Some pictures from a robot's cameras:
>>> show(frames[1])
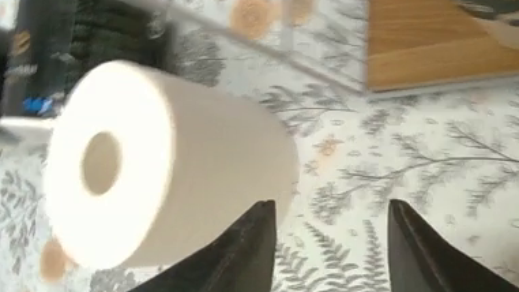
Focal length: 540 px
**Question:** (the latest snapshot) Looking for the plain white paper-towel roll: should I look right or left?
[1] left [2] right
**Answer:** [1]

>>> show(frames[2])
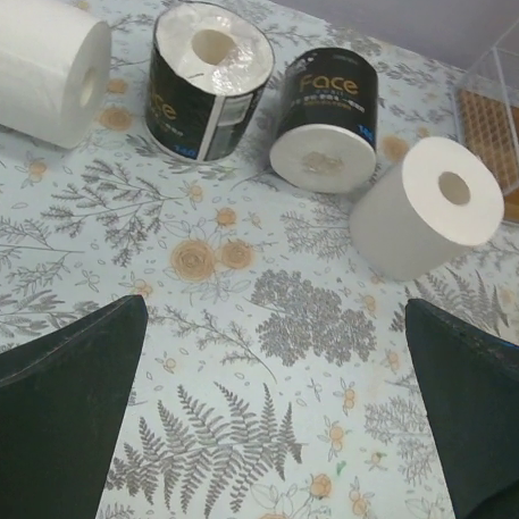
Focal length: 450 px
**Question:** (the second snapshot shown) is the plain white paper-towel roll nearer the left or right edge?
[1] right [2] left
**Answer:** [1]

